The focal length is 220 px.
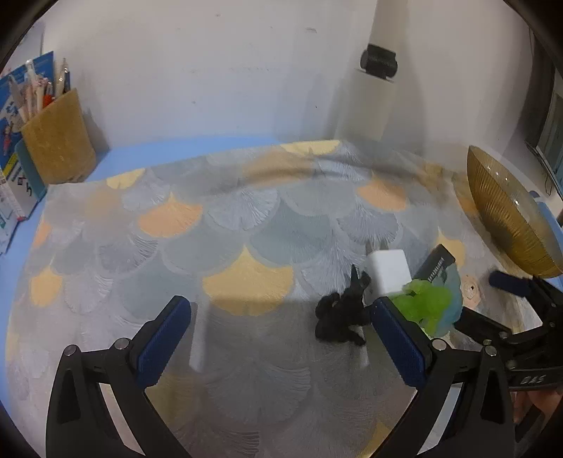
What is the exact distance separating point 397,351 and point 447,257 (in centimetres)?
11.0

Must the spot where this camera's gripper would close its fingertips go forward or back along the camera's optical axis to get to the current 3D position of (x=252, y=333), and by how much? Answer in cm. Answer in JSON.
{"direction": "back", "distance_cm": 2.7}

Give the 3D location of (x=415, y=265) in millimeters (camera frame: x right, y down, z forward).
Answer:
(97, 21, 131)

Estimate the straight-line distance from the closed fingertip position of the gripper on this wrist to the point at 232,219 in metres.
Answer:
0.058

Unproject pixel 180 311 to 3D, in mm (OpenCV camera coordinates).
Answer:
(-48, 37, 93)

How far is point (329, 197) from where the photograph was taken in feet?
0.503

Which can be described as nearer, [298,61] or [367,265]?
[367,265]

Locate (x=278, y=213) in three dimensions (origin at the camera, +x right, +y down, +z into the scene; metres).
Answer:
(-0.001, -0.015, 0.147)

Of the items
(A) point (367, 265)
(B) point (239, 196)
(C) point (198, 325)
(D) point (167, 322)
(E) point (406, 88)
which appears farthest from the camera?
(E) point (406, 88)

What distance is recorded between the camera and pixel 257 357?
9.5cm

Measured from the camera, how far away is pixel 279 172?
16.0 cm

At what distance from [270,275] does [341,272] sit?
0.140ft

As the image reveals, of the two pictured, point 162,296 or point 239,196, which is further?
point 239,196

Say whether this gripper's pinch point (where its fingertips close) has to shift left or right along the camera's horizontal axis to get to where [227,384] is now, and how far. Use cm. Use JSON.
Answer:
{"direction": "left", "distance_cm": 2.5}

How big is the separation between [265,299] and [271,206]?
0.065m

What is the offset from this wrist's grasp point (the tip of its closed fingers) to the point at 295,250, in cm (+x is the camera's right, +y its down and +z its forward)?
(1.0, -2.5, 0.4)

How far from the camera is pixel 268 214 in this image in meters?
0.147

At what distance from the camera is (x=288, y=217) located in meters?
0.145

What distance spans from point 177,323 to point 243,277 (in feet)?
0.156

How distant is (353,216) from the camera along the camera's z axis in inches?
5.75

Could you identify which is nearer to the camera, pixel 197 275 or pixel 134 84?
pixel 197 275

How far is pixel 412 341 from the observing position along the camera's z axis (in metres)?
0.065

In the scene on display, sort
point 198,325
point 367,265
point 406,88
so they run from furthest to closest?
point 406,88
point 367,265
point 198,325

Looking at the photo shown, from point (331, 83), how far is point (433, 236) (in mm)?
194

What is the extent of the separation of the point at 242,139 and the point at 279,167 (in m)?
0.116

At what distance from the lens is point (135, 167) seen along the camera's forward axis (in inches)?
7.65

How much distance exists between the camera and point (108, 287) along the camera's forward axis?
104 mm
